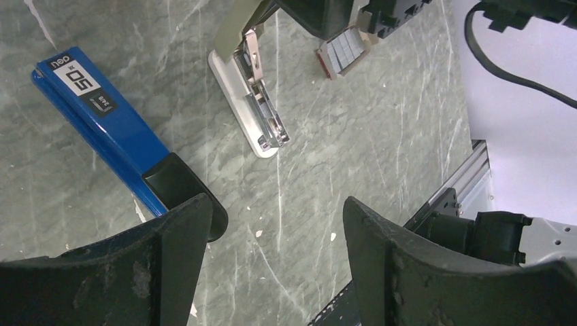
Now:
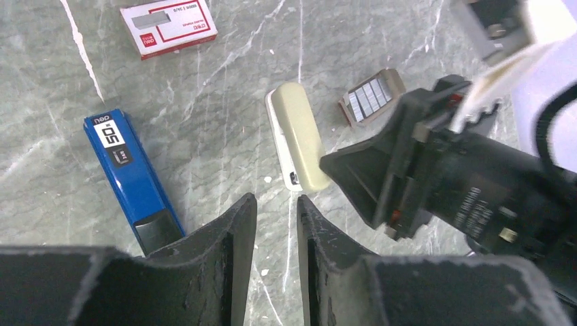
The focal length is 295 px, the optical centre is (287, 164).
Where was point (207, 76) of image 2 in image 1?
[180, 20]
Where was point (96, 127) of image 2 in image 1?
[56, 72]
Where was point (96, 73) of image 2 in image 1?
[40, 10]
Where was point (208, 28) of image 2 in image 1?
out of view
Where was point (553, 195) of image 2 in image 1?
moved
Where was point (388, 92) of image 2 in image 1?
[361, 43]
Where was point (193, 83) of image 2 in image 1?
[164, 28]
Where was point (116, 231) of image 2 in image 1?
[94, 204]
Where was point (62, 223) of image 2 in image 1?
[23, 200]
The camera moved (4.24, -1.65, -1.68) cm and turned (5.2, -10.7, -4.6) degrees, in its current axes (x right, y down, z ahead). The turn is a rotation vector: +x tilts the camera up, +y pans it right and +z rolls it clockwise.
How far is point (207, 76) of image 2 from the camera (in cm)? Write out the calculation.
Same point in image 1: (180, 20)
Lens distortion: small
With the camera's turn undone = (180, 20) rotated by (-5.2, 10.7, 4.6) degrees = (252, 52)
Shift in x = 252 - 207 = 45 px
Pixels from centre = 252 - 287 = -35 px
Depth = (focal length × move right - pixels from centre × move ahead) / shift = (295 × 4.24 - (-35) × (-1.68)) / 45 = (1250.8 - 58.8) / 45 = 1192 / 45 = 26.5 cm
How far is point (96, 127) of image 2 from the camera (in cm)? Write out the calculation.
Same point in image 1: (56, 72)
Lens distortion: small
With the camera's turn undone = (56, 72) rotated by (-5.2, 10.7, 4.6) degrees = (144, 95)
Shift in x = 144 - 96 = 48 px
Pixels from centre = 144 - 287 = -143 px
Depth = (focal length × move right - pixels from centre × move ahead) / shift = (295 × 4.24 - (-143) × (-1.68)) / 48 = (1250.8 - 240.24) / 48 = 1010.56 / 48 = 21.1 cm
